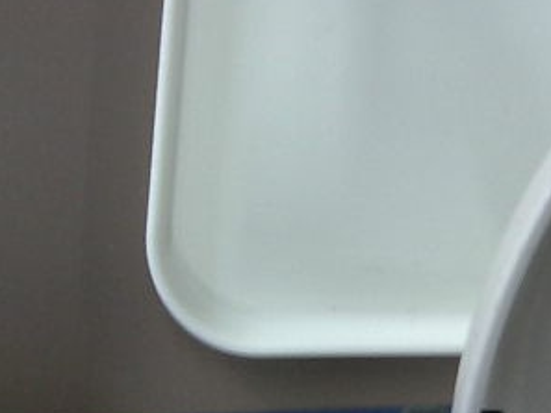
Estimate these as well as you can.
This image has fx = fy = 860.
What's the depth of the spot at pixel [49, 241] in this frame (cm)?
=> roughly 24.5 cm
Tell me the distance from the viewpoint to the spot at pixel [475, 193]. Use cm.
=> roughly 26.5 cm
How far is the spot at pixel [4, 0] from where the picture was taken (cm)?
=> roughly 23.4 cm
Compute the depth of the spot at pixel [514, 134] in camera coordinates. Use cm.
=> roughly 26.5 cm
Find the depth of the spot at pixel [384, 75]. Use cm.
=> roughly 25.5 cm
